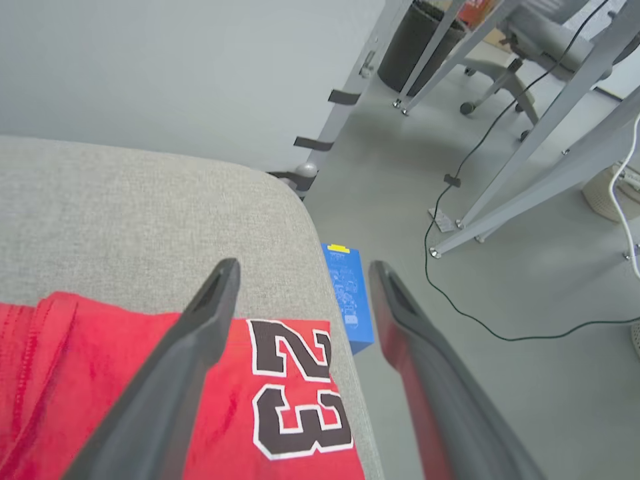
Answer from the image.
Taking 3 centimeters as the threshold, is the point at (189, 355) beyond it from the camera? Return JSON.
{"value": true}
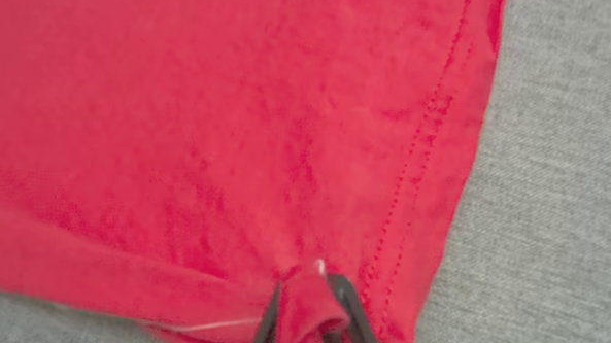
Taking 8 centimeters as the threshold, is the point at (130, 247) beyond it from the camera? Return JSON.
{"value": true}
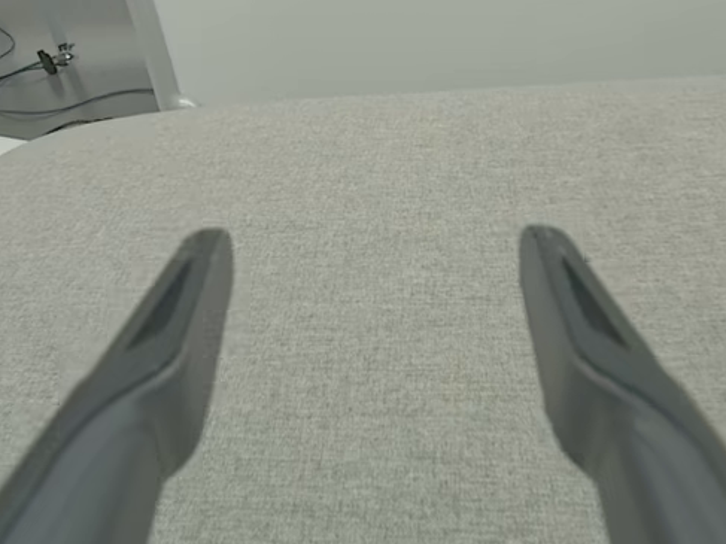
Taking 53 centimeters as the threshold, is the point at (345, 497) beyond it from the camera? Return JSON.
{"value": false}
